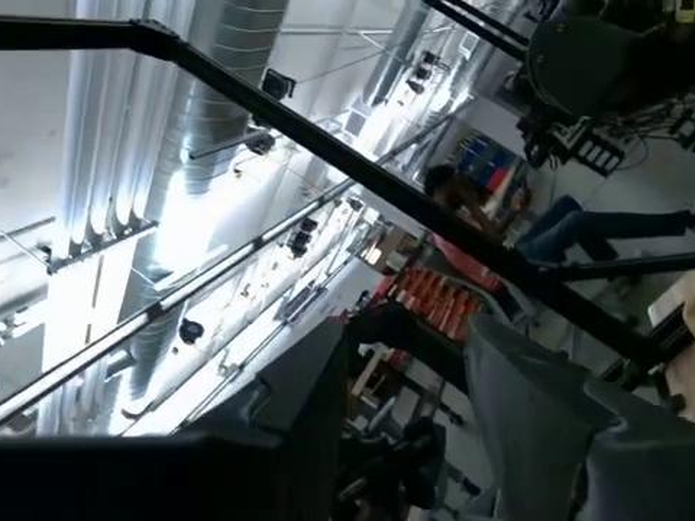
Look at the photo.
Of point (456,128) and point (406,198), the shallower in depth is point (406,198).
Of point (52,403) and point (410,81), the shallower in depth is point (52,403).
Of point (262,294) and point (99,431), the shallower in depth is point (99,431).
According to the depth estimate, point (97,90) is 6.7 feet from the camera.
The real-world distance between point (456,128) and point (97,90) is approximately 12.3 feet.
